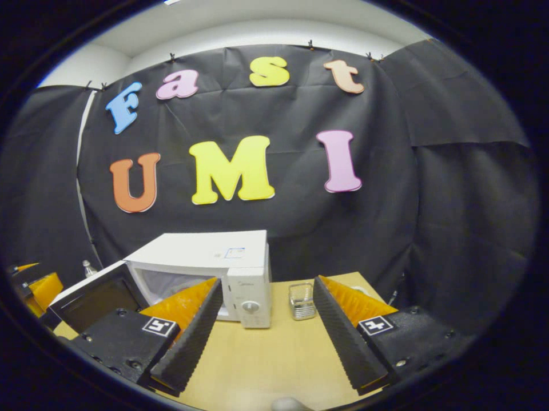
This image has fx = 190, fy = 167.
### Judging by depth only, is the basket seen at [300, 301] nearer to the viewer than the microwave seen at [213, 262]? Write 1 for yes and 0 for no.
0

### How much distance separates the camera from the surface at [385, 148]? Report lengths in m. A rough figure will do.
The camera is 0.74 m from the surface at [385, 148].

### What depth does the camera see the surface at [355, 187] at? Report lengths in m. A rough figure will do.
The depth is 0.77 m.

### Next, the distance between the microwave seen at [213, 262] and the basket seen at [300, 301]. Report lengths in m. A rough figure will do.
~0.32 m

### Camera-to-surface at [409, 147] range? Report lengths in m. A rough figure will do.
0.73 m or so.

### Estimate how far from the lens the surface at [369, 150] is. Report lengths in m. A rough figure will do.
The camera is 0.75 m from the surface at [369, 150].

